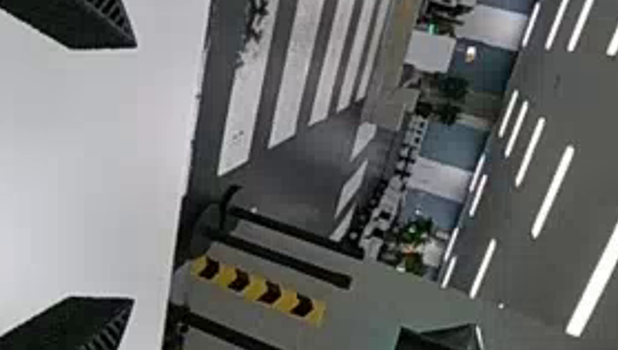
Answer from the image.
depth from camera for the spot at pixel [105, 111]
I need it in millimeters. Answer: 495
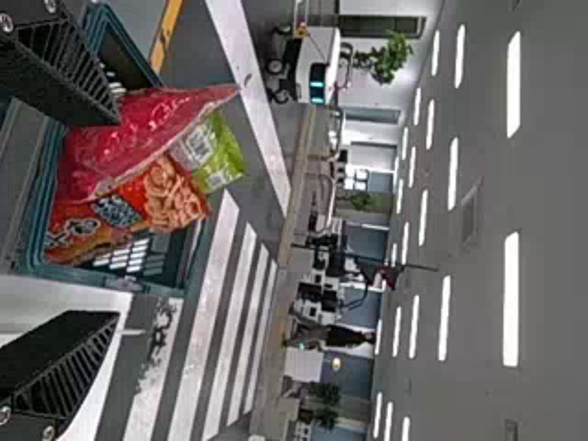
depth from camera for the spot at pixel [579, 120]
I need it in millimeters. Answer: 3307
